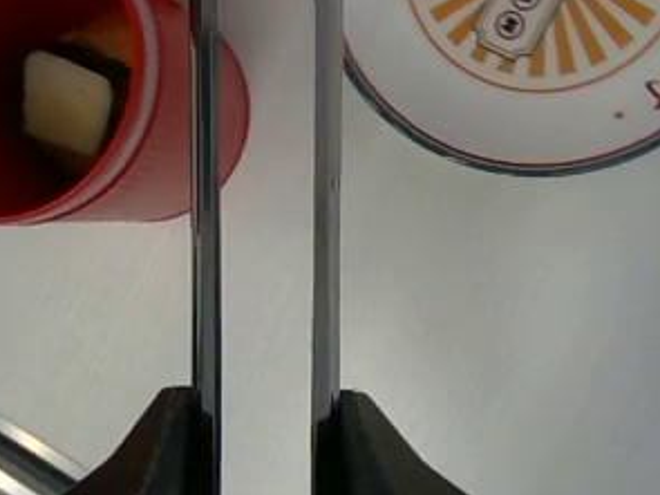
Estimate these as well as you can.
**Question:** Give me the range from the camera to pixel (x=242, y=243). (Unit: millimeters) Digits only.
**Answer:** 427

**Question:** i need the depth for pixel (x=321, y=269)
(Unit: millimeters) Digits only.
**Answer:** 405

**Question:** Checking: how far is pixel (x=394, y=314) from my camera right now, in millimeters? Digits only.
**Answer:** 418

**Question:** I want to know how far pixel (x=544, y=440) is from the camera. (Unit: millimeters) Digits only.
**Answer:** 410

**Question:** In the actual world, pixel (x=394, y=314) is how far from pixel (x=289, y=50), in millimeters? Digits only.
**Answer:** 135

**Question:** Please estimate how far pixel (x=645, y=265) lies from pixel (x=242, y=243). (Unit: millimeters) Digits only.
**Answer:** 186

